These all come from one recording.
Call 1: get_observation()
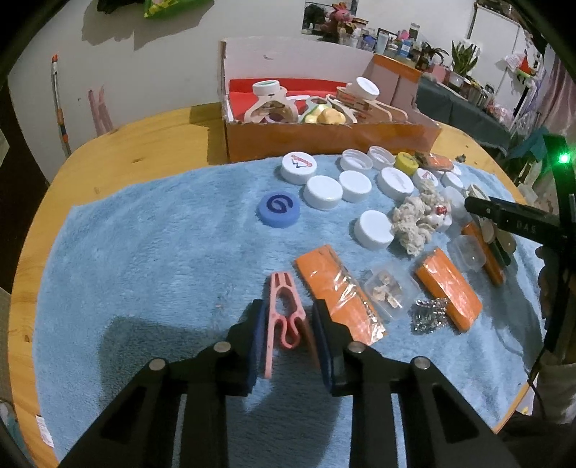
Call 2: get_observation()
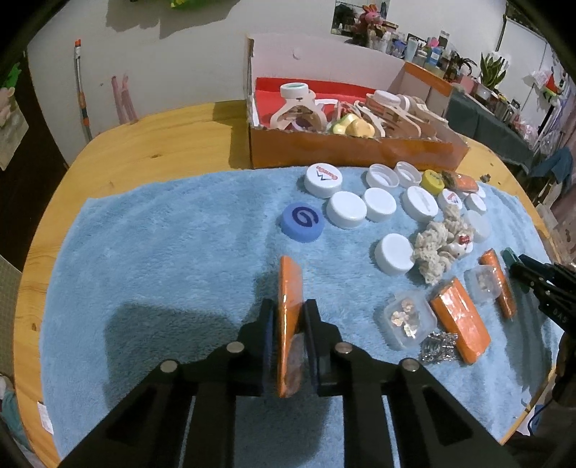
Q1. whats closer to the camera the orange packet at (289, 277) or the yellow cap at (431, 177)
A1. The orange packet

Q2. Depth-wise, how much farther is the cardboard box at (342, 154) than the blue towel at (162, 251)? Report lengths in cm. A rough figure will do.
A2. 4 cm

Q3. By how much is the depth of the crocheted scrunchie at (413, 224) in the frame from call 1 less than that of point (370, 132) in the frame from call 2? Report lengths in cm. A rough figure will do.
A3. 3 cm

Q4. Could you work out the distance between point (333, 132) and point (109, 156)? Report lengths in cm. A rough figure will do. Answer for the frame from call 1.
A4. 29 cm

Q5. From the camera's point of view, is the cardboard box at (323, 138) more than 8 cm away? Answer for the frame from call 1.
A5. Yes

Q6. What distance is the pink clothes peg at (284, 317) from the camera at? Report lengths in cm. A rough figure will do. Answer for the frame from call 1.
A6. 11 cm

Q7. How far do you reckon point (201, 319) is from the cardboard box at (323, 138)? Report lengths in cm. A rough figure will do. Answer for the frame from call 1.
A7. 19 cm

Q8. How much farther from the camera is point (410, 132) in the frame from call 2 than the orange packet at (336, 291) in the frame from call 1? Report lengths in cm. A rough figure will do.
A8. 8 cm

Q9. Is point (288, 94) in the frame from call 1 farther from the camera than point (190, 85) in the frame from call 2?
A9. No

